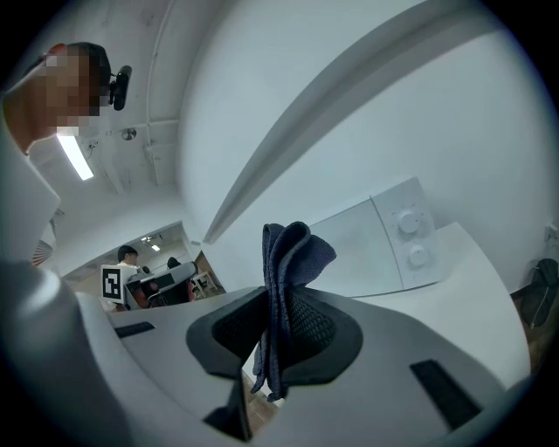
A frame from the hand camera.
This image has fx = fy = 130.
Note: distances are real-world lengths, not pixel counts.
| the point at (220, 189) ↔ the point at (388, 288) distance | 127cm |
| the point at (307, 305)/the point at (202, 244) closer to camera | the point at (307, 305) |
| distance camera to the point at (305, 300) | 7cm |
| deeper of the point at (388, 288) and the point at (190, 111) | the point at (190, 111) |
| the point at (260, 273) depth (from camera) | 156cm |
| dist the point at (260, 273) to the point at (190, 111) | 210cm |
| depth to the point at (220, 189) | 112cm |
